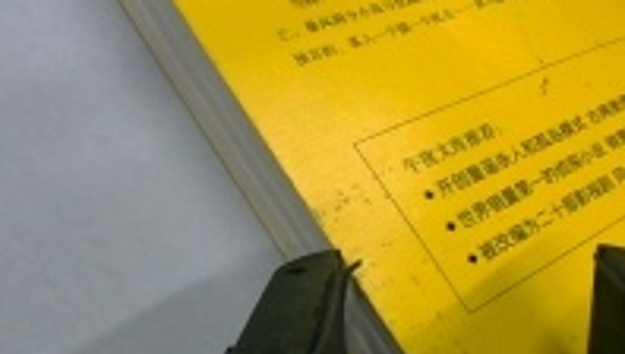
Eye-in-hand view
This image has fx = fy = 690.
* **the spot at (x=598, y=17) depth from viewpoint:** 14.9 centimeters
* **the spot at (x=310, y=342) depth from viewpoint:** 7.1 centimeters
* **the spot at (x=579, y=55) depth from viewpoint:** 13.4 centimeters
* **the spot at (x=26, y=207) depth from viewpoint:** 11.6 centimeters
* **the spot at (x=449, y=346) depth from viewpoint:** 9.8 centimeters
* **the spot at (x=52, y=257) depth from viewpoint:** 11.2 centimeters
